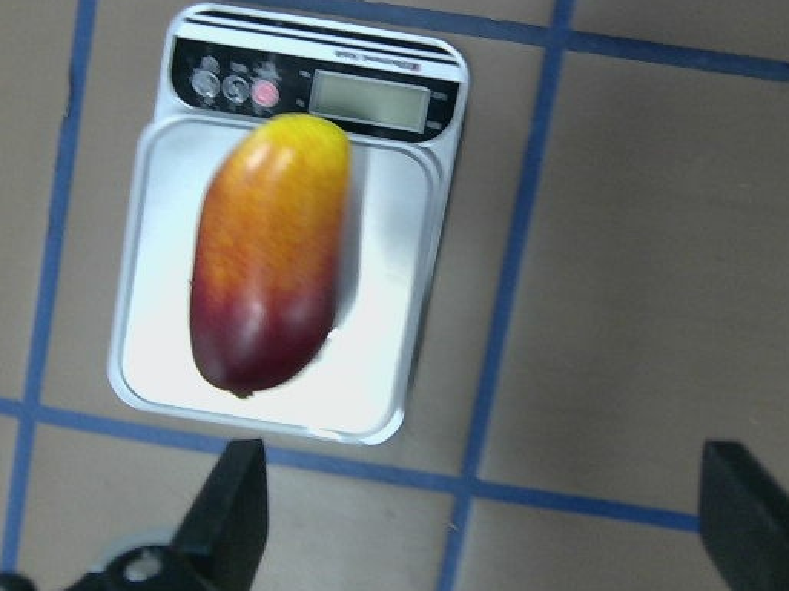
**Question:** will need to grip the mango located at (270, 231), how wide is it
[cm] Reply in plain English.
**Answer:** Width-wise, the mango located at (270, 231) comes in at 6.0 cm.

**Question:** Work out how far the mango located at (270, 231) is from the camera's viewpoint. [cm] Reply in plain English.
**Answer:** The mango located at (270, 231) lies at roughly 28.1 cm from the camera.

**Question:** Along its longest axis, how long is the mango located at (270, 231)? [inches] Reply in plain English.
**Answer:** The longest measurement of the mango located at (270, 231) is around 4.5 in.

